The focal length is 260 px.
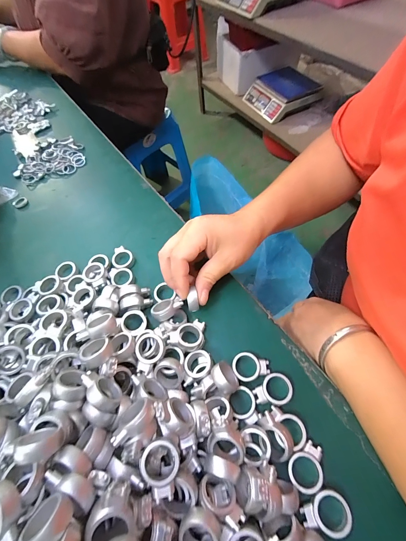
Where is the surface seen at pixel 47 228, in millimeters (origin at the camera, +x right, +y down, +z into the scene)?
(-228, -62, 370)

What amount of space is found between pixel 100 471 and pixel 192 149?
1602 millimetres

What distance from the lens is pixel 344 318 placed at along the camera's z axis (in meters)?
0.25

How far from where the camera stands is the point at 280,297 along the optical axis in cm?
53.9

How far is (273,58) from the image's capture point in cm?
121.6

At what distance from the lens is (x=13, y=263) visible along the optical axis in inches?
13.51

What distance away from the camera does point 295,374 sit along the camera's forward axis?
251mm

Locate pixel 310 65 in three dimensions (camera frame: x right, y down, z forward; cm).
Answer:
(50.7, -97.3, 120.2)

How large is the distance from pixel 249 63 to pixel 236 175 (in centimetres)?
50.5

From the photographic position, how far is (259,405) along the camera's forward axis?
0.23m

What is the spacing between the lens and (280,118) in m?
1.20

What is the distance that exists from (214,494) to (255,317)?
0.15 m

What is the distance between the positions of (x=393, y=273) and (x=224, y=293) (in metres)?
0.15

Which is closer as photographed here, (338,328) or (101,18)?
(338,328)

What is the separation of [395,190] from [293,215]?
118 mm

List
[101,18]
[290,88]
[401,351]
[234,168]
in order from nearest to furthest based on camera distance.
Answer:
[401,351] < [101,18] < [290,88] < [234,168]

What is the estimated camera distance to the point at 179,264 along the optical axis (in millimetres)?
245

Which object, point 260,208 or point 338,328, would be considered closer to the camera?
point 338,328

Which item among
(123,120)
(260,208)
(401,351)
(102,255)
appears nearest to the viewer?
(401,351)

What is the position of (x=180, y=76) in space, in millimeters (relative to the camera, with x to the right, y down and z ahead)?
(-164, -1387, 1791)

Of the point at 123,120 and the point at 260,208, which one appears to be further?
the point at 123,120

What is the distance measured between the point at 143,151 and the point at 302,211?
76.4cm

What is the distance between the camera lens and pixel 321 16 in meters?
0.93
